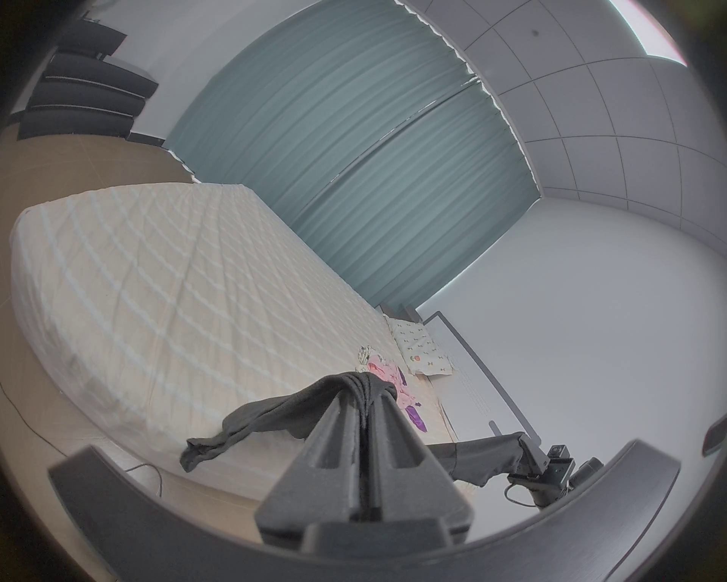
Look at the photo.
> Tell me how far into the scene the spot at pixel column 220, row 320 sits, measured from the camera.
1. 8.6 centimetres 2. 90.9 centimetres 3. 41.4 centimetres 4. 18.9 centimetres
3.
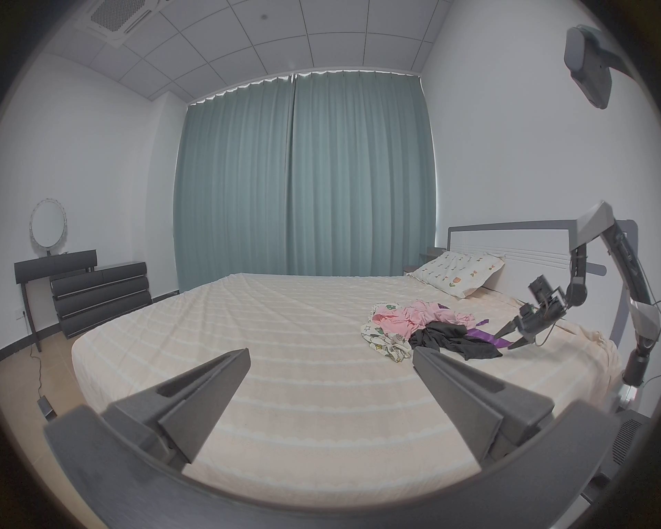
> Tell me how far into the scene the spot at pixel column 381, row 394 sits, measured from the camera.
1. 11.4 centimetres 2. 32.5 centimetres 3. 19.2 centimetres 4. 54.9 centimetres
2.
